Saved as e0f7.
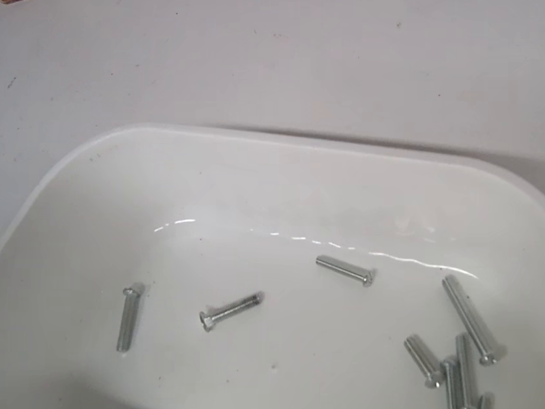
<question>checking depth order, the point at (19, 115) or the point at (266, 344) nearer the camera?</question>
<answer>the point at (266, 344)</answer>
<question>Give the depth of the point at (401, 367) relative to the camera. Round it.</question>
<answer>about 8 in</answer>
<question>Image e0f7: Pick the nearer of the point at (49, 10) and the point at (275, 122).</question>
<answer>the point at (275, 122)</answer>
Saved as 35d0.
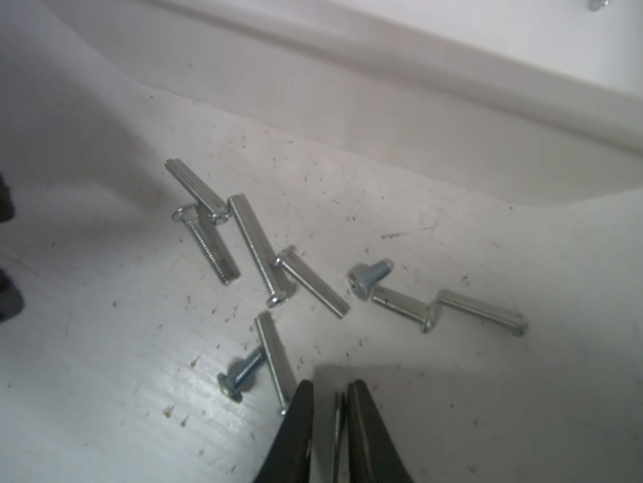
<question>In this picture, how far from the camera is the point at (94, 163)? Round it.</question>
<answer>about 4 in</answer>
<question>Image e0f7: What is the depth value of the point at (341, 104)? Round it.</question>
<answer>about 12 in</answer>
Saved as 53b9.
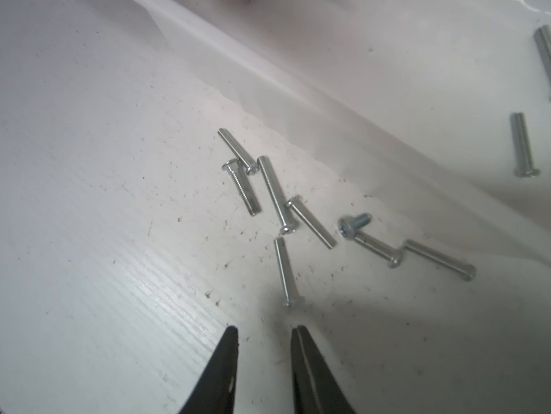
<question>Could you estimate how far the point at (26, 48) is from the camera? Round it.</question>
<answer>about 6 in</answer>
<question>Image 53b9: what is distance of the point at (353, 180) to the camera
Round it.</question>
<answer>about 5 in</answer>
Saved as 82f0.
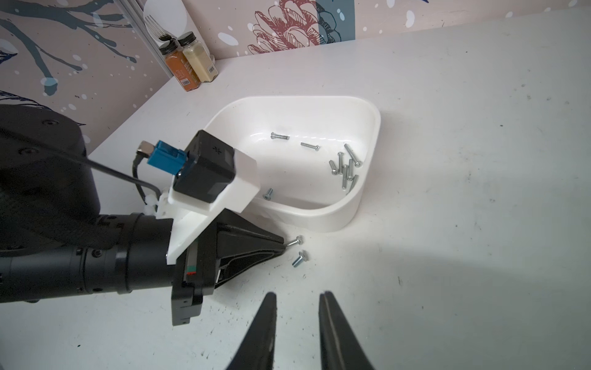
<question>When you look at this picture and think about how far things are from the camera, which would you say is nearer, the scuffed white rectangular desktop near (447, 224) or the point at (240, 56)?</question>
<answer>the scuffed white rectangular desktop near (447, 224)</answer>
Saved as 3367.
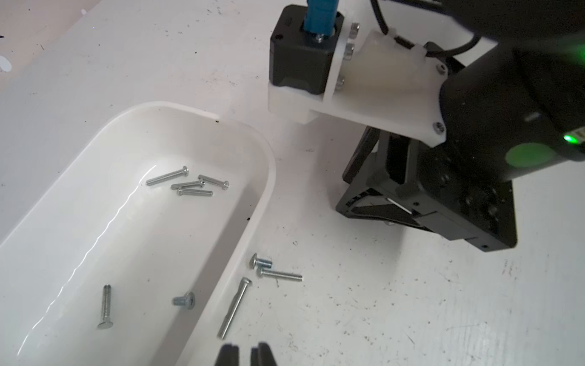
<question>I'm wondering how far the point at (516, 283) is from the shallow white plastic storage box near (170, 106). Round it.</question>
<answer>about 11 in</answer>
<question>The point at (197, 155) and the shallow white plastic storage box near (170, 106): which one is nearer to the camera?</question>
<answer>the shallow white plastic storage box near (170, 106)</answer>
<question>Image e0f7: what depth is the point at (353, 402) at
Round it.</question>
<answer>about 8 in</answer>
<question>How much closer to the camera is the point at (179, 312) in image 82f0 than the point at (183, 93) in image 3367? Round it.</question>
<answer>7 in</answer>
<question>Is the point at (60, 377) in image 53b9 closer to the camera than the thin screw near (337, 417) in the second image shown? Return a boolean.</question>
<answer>false</answer>
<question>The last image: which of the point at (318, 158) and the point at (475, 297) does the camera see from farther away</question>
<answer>the point at (318, 158)</answer>
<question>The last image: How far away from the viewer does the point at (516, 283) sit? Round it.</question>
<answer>about 9 in</answer>
